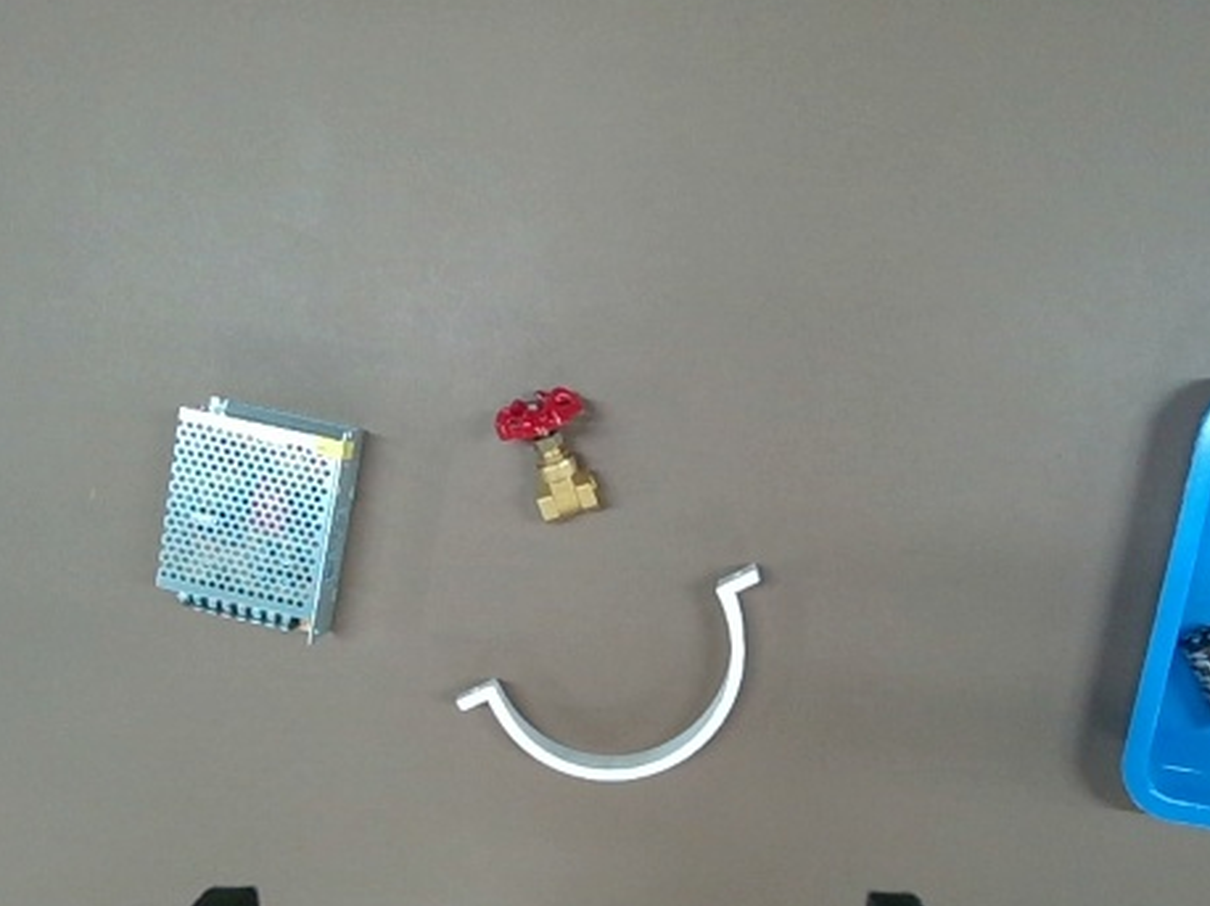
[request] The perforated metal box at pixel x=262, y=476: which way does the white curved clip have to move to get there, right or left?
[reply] Left
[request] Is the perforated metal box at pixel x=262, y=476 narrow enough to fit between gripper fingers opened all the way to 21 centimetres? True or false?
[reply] True
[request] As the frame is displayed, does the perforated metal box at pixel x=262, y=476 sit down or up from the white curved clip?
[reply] Up
